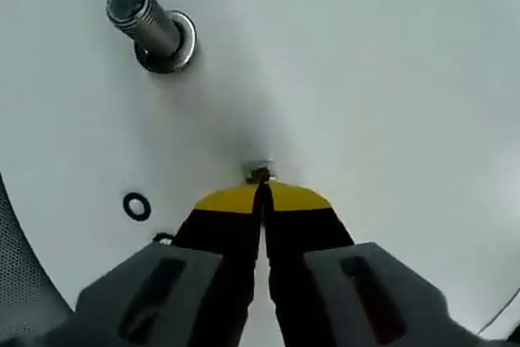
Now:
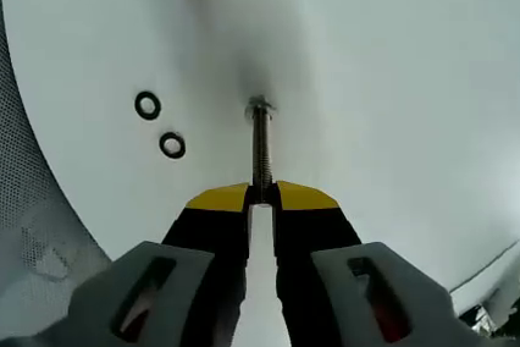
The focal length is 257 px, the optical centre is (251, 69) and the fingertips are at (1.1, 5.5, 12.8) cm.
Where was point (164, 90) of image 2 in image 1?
[151, 189]
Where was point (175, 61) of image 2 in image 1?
[157, 160]
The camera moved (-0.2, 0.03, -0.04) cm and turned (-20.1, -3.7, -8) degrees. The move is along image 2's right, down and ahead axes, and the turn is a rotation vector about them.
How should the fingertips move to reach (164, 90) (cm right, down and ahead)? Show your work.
In image 1: (151, 189)
Lens distortion: too large to triangulate
Estimated depth ≈ 15.7 cm
Right of the camera ≈ -5.5 cm
Down from the camera ≈ 1.3 cm
From the fingertips = (right, down, depth) − fingertips = (-5.5, 1.3, 15.7) − (1.1, 5.5, 12.8) = (-6.6, -4.2, 2.9) cm
Between the fingers? no
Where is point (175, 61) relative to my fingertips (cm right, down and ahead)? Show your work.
In image 1: (157, 160)
Lens distortion: too large to triangulate
Estimated depth ≈ 15.4 cm
Right of the camera = (x − centre x) × depth ÷ focal length = (175 − 251) × 15.4 ÷ 257 = -4.6 cm
Down from the camera = (y − centre y) × depth ÷ focal length = (61 − 69) × 15.4 ÷ 257 = -0.5 cm
From the fingertips = (right, down, depth) − fingertips = (-4.6, -0.5, 15.4) − (1.1, 5.5, 12.8) = (-5.7, -6.0, 2.6) cm
Between the fingers? no
